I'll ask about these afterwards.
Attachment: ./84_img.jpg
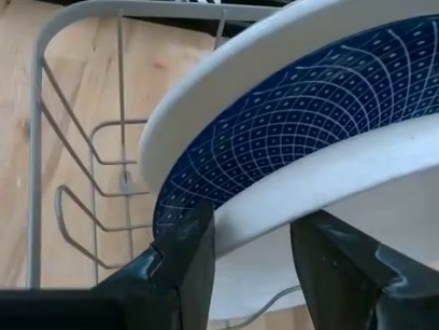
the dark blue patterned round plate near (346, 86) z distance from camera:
129 mm
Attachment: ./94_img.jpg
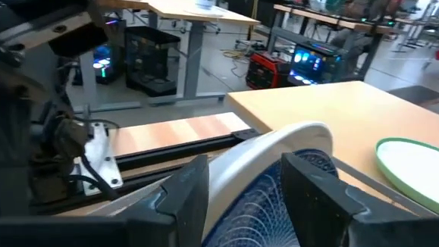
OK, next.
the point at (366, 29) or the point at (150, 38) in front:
The point at (150, 38)
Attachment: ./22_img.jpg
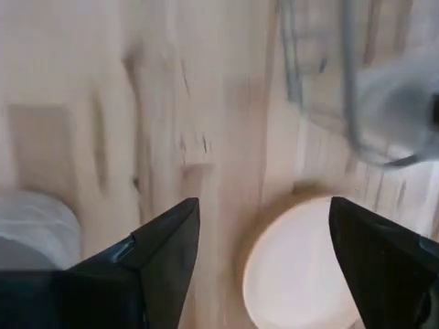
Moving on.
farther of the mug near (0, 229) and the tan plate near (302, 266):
The tan plate
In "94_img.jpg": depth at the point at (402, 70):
3995 mm
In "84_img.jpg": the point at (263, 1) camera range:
416 mm
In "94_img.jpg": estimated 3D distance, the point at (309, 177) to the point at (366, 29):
3076 mm
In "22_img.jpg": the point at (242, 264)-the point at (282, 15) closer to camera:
The point at (282, 15)
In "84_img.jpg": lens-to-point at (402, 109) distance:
138 mm
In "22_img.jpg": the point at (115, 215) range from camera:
291 mm
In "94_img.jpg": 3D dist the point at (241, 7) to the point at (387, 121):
3091 mm
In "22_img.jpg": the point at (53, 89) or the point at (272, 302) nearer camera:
The point at (53, 89)
